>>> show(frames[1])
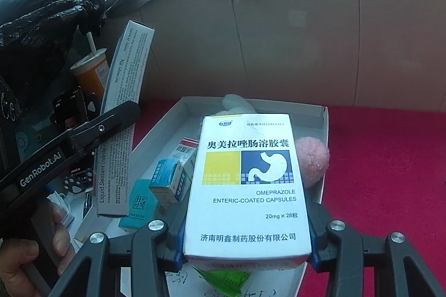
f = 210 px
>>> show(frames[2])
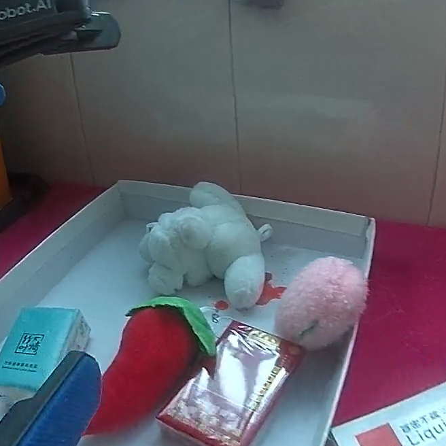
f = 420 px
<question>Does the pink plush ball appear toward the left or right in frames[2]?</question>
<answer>right</answer>
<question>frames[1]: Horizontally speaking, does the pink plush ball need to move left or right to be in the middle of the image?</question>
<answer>left</answer>
